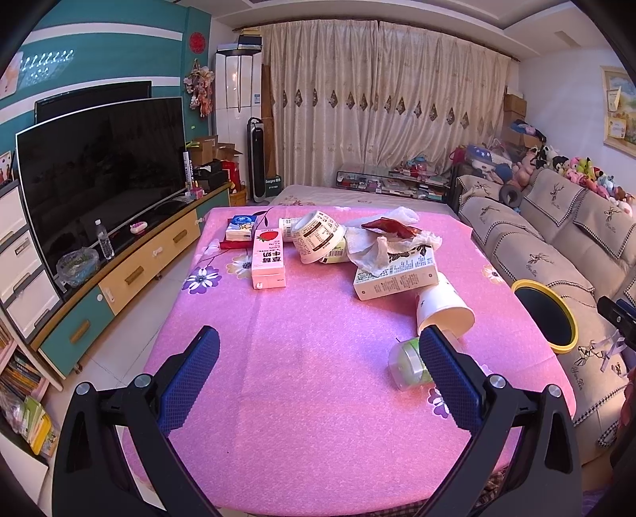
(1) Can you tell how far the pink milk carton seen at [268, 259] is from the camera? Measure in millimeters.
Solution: 357 mm
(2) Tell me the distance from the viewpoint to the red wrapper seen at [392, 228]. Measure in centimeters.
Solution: 35.5 cm
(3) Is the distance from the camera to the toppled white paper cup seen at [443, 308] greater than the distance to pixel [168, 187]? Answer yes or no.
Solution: no
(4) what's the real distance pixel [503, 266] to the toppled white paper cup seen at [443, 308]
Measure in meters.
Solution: 1.356 m
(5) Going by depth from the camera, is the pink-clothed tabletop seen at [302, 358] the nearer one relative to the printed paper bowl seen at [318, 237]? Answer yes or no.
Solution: yes
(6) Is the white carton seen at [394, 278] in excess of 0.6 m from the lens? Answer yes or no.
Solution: no
